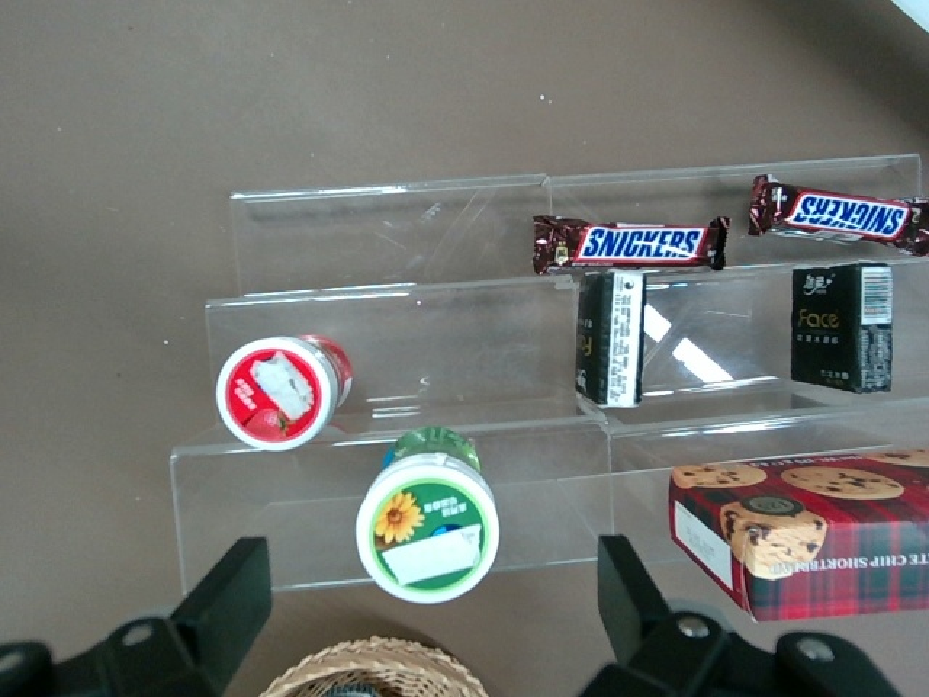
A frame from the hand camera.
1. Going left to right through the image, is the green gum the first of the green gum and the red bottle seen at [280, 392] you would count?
no
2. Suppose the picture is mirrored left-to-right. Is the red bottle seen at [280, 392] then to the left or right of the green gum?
right
